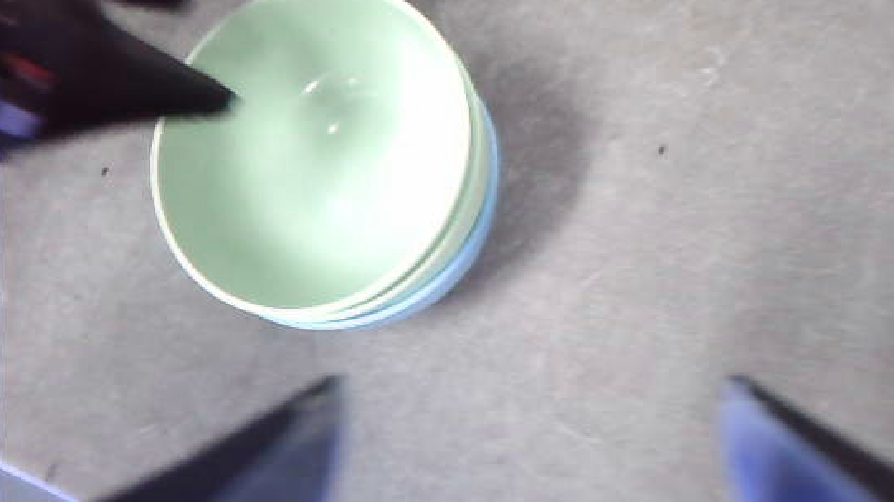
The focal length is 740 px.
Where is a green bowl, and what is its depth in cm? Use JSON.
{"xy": [301, 202], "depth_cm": 35.5}
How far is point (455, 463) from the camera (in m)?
0.330
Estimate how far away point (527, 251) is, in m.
0.356
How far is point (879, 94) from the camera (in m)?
0.353
